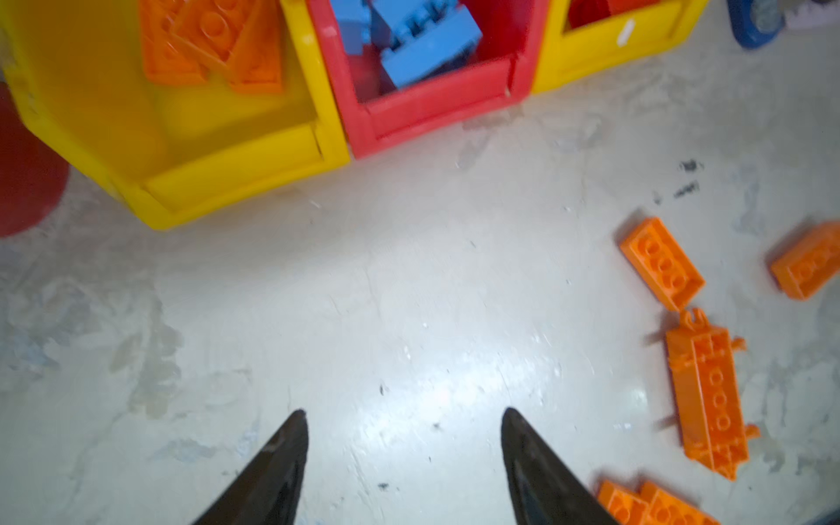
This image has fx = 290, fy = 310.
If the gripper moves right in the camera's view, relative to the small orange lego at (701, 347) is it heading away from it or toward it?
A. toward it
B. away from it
A
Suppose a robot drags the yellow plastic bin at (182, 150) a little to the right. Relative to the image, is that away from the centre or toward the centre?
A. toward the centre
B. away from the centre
A
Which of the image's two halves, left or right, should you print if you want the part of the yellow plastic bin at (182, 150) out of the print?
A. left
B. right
B
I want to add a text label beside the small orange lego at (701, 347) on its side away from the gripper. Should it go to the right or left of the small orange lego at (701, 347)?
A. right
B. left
A
